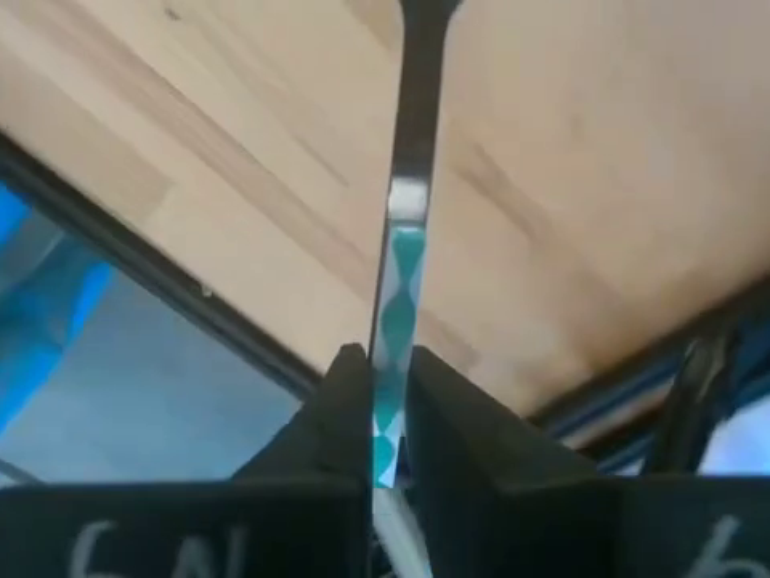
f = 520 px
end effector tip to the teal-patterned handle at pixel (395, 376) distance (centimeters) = 1.4
